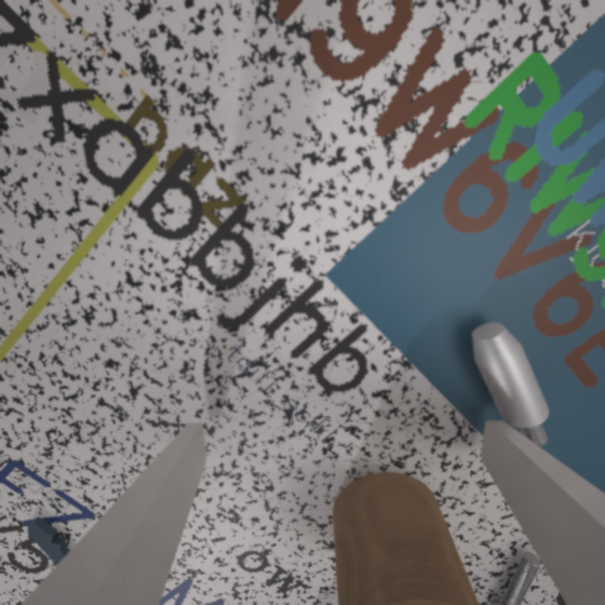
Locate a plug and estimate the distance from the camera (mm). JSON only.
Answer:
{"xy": [510, 380], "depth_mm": 83}

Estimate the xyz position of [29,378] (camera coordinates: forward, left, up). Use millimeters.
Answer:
(100, 82, -23)

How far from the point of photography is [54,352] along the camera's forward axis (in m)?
0.097

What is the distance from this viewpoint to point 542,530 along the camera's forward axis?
72 millimetres

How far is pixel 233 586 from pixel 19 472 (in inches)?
3.40

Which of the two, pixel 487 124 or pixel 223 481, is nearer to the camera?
pixel 487 124

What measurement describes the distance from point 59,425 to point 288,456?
73 mm

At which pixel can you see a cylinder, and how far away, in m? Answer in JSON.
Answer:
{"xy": [395, 546], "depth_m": 0.084}

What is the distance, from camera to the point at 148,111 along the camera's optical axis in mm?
77

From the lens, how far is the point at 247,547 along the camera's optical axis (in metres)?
0.119

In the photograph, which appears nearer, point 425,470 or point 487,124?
point 487,124

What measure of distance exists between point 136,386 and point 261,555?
0.078m

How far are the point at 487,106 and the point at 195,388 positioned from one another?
105 millimetres

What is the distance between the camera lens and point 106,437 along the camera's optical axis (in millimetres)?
106

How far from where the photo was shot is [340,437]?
0.103 meters

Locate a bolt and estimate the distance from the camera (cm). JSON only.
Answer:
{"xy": [522, 579], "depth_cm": 11.2}

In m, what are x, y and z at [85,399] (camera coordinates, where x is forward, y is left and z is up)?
(0.101, 0.066, -0.030)

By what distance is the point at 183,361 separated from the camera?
96 millimetres

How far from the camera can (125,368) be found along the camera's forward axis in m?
0.098

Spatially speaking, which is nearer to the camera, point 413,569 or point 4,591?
point 413,569
